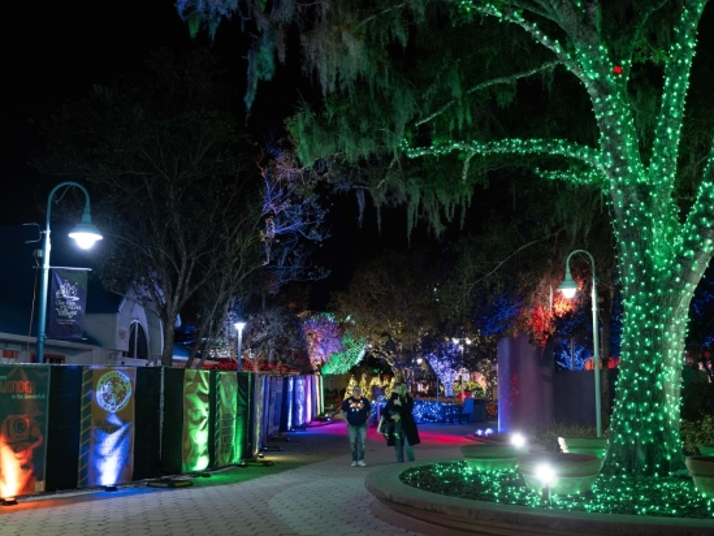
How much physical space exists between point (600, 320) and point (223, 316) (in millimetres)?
12927

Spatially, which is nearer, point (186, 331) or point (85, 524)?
point (85, 524)

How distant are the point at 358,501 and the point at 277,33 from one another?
7.09 metres

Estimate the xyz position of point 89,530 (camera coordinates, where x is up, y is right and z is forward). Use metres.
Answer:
(-3.15, -3.22, 9.09)

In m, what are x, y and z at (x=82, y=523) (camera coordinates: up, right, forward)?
(-3.22, -3.46, 9.53)

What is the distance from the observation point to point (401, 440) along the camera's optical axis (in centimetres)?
1576

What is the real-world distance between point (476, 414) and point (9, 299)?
987 inches

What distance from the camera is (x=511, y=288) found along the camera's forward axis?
21.0 m

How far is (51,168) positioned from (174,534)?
17.7 metres

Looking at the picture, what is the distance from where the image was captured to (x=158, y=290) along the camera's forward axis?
94.4 feet

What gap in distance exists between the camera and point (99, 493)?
1217cm

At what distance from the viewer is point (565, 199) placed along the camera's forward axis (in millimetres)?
15155

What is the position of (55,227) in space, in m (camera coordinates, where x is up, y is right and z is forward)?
(1.76, -13.02, 32.93)

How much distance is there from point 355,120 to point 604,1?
14.6 ft

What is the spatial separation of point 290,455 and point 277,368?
29.9 m

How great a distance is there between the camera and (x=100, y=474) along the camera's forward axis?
1261 centimetres

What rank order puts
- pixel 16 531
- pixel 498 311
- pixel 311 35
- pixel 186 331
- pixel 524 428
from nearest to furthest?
pixel 16 531
pixel 311 35
pixel 524 428
pixel 498 311
pixel 186 331

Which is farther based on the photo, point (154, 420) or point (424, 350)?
point (424, 350)

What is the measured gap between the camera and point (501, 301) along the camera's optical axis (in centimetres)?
2843

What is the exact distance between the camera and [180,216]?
2425 centimetres

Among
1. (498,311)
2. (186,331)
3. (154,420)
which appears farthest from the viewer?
(186,331)

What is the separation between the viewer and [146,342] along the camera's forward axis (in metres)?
36.6

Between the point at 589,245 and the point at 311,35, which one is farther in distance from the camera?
the point at 589,245
